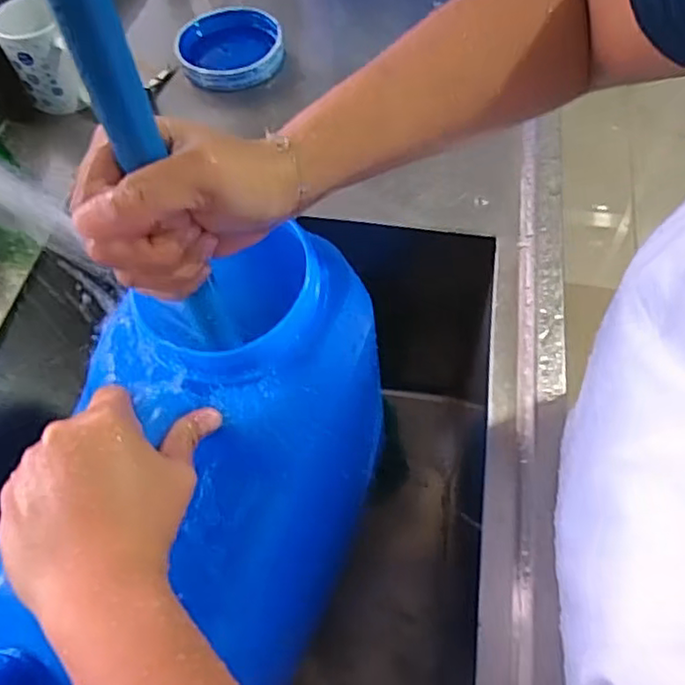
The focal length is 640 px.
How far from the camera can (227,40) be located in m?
0.742

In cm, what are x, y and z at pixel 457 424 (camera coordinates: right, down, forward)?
(15.4, 10.7, 86.3)

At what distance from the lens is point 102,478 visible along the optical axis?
0.307 meters

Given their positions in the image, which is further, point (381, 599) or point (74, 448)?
point (381, 599)

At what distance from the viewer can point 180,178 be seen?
255mm

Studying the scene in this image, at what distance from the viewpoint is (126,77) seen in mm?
234

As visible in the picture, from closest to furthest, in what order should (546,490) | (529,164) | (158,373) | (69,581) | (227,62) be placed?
1. (69,581)
2. (158,373)
3. (546,490)
4. (529,164)
5. (227,62)

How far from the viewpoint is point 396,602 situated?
77.9 centimetres

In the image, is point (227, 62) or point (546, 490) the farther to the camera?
point (227, 62)

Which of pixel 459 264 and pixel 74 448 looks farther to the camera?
pixel 459 264

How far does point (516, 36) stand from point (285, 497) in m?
0.293

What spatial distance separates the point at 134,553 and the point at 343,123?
0.223 m

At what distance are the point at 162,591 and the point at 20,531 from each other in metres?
0.076

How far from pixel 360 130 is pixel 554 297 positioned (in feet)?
0.990

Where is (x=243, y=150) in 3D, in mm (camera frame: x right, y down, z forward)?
(-45, -88, 288)

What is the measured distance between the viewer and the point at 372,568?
0.799 m

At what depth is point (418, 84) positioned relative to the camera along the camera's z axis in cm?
32.6

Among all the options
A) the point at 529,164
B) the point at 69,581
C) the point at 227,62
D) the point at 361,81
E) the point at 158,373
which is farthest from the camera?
the point at 227,62

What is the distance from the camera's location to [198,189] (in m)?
0.260

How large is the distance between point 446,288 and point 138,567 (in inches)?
22.56

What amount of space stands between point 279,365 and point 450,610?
1.712ft

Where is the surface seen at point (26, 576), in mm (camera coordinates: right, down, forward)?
(-141, 103, 297)

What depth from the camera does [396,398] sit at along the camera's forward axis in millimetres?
875
